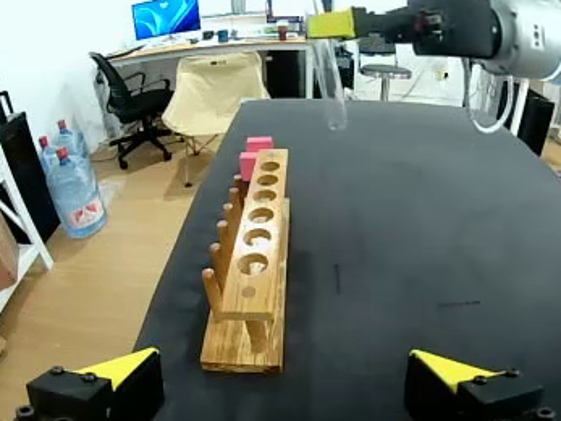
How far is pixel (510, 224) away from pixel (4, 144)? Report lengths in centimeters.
Approx. 189 cm
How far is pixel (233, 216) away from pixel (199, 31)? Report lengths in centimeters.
Approx. 273 cm
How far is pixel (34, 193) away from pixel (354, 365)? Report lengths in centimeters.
Approx. 186 cm
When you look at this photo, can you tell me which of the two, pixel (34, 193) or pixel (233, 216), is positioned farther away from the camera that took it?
Pixel (34, 193)
